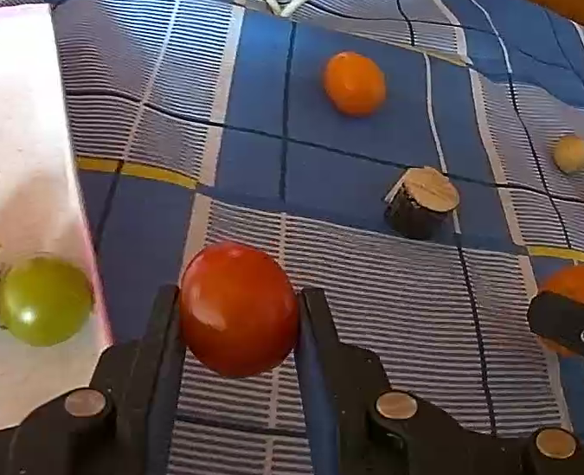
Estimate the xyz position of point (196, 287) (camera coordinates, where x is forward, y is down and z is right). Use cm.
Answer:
(11.1, 1.1, -2.0)

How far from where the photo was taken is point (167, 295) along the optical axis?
11.5 centimetres

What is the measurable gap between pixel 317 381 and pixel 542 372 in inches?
7.06

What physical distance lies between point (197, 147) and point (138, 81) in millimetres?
57

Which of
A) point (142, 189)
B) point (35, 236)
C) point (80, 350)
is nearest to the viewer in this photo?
point (80, 350)

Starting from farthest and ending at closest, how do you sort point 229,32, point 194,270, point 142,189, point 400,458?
point 229,32
point 142,189
point 194,270
point 400,458

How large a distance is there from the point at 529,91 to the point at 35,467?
39.6 centimetres

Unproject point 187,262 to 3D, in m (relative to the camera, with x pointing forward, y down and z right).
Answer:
(0.216, 0.011, -0.043)

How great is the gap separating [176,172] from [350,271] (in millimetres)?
92

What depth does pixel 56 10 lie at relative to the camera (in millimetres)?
304

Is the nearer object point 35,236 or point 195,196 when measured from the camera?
point 35,236

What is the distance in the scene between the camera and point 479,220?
0.282 meters

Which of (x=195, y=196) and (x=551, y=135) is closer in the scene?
(x=195, y=196)

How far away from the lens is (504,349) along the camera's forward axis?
0.757 feet

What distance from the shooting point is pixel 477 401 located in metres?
0.211

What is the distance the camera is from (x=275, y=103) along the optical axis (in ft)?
0.971

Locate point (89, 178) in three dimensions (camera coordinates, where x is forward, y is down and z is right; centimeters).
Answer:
(23.0, -2.6, -9.2)

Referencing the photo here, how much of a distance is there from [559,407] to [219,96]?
24.1 cm

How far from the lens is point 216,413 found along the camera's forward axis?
0.183 m

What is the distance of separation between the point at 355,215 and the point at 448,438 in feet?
0.623

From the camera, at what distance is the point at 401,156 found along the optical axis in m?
0.297

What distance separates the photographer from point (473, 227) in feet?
0.909

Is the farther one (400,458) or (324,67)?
(324,67)
